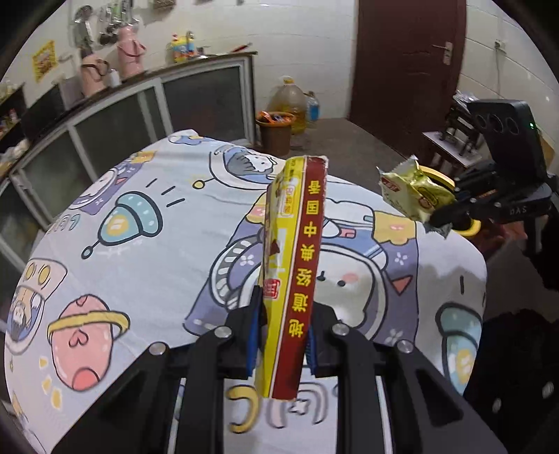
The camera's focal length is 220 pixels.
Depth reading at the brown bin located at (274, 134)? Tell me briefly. Close to 128.6 cm.
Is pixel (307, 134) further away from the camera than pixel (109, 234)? yes
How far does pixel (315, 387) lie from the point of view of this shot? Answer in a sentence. The depth is 16.9 cm.
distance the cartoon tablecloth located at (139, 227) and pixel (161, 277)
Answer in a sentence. I get 11.7 cm.
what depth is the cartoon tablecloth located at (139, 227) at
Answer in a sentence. It's roughly 30.0 cm from the lens.
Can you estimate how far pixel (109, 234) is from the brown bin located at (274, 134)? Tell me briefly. Just about 123.1 cm.
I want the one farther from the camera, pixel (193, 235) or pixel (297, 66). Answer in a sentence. Pixel (297, 66) is farther.
